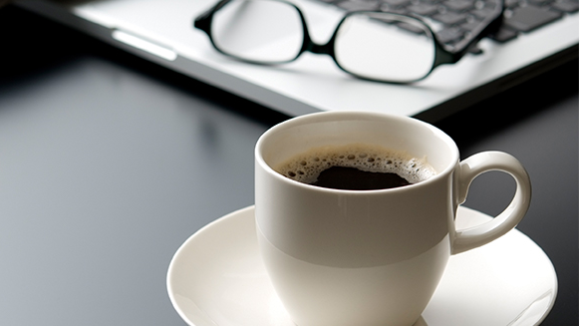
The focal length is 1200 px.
Q: Is the breadth of the coffee cup handle at (506, 214) smaller than 0.05 m? Reply YES or NO.
A: YES
Q: What's the physical length of the coffee foam bubbles at (358, 162) (meters)?
A: 0.063
Q: Not the pixel distance, the real one: how far is the coffee foam bubbles at (358, 162) from the ceramic mug rim at (355, 117) (meters)?
A: 0.018
Q: Give me a length estimate for the ceramic mug rim at (355, 117). (in meters)
A: 0.079
Q: How far off is the coffee cup handle at (506, 214) from the black keyboard key at (529, 18) (meters)?
A: 0.249
